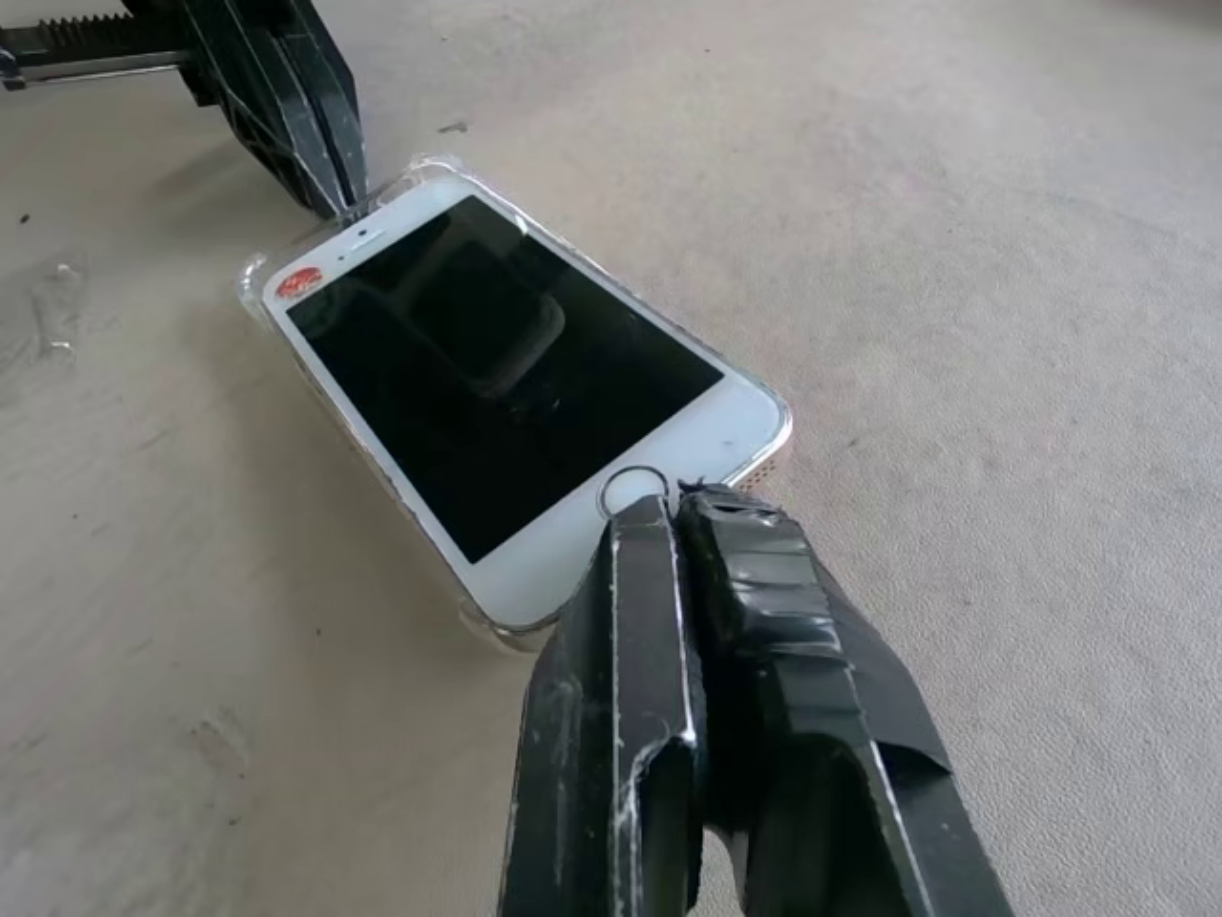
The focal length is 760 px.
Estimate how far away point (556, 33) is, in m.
0.240
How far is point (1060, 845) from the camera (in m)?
0.097
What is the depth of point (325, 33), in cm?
21.0
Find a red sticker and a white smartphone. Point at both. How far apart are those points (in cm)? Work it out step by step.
Red sticker: at (308, 277), depth ≈ 17.6 cm
White smartphone: at (520, 400), depth ≈ 13.9 cm
Offset in the image plane ≈ 6.2 cm
Depth offset = 17.6 - 13.9 = 3.7 cm
Total distance = √(offset in the image plane² + depth offset²) = √(6.2² + 3.7²) = 7.2 cm
